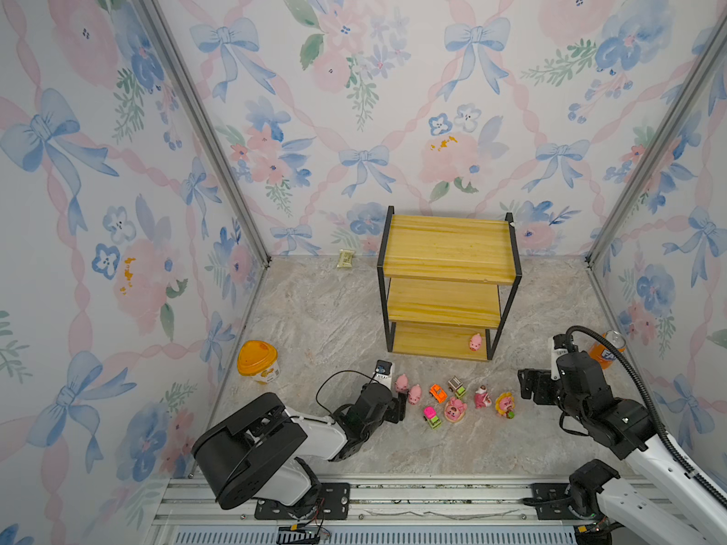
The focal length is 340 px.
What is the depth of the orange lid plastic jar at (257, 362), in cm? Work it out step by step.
True span ≈ 11.0 cm
Opposite edges: (257, 340), (257, 383)
Span in the image = 383 - 340 = 43 px
Distance = focal length × true span / span in the image = 340 × 11.0 / 43 = 87.0 cm
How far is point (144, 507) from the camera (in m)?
0.707
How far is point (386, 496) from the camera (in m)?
0.776
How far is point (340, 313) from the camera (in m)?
1.081
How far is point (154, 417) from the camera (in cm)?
72.7
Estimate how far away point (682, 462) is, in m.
0.482
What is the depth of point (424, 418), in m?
0.867
